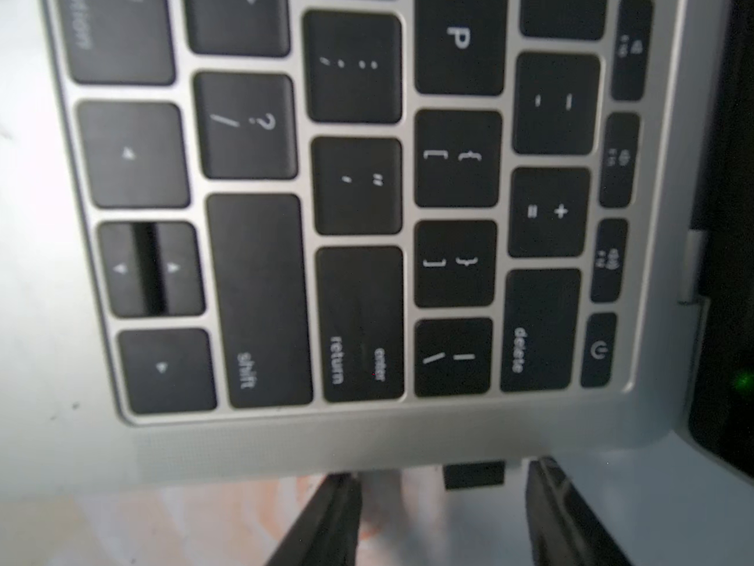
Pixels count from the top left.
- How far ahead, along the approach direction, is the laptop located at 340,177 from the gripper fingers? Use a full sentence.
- Ignoring sideways offset, the laptop located at 340,177 is ahead of the fingertips along the gripper's pointing direction by 9 mm.
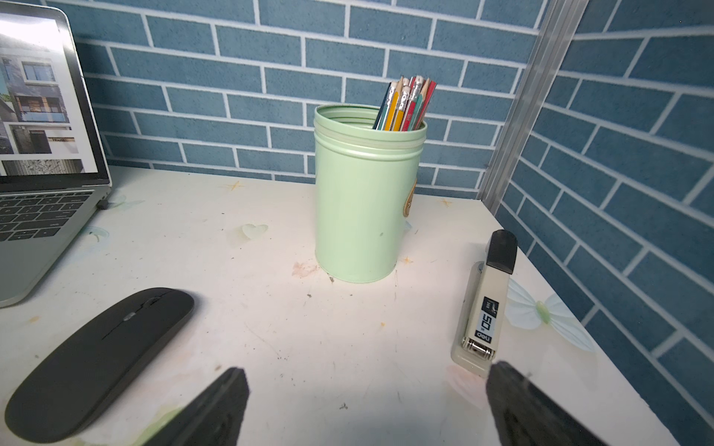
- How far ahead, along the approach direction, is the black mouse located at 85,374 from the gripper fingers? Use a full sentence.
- Ignoring sideways offset, the black mouse located at 85,374 is ahead of the fingertips along the gripper's pointing direction by 54 mm.
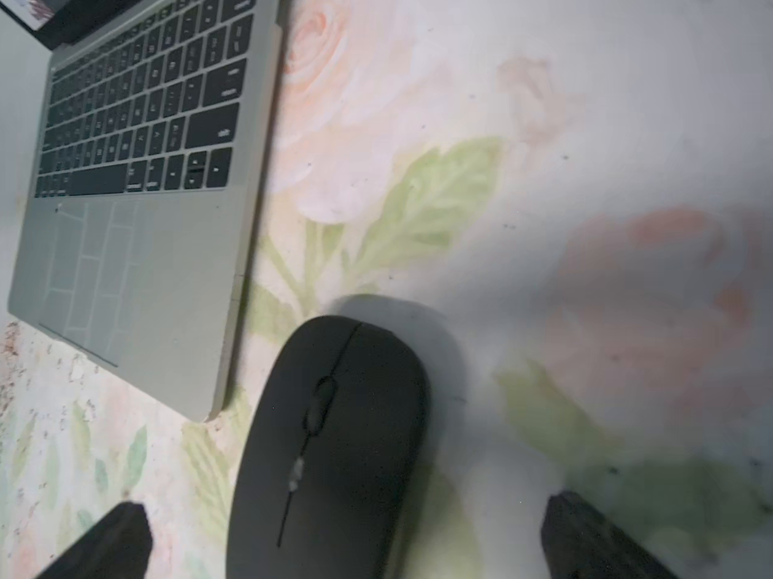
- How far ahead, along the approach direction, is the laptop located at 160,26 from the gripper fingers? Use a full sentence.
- Ignoring sideways offset, the laptop located at 160,26 is ahead of the fingertips along the gripper's pointing direction by 210 mm.
